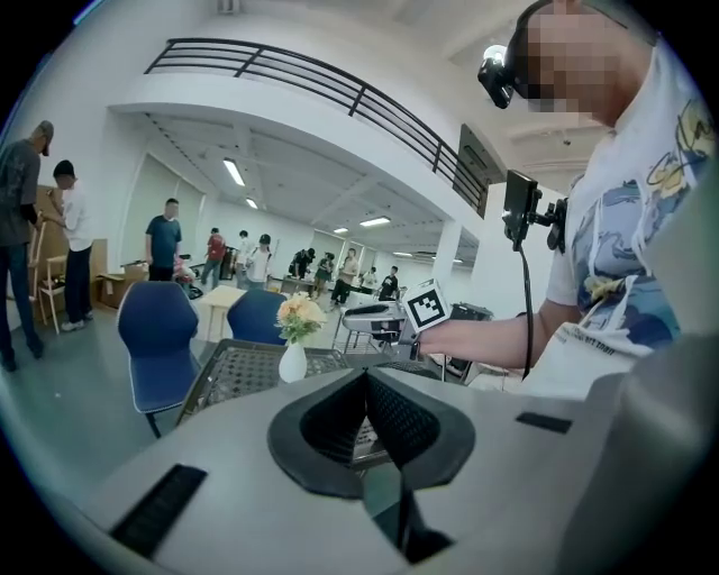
Input: Distance of the flowers at (299, 319) from the lens? In feet, please. A rough figure will do.
Output: 2
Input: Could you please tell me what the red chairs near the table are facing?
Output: The chairs are blue, not red.
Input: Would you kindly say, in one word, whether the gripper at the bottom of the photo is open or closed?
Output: Open
Input: camera to the point at (301, 163) distance pls
In feet, please. A rough figure will do.
Output: 8
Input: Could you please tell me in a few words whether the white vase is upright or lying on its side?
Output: It is standing upright.
Input: What's the as-the-crow-flies distance from the flowers at (299, 319) to the point at (489, 292)? In feet, please. A rough figure will do.
Output: 11
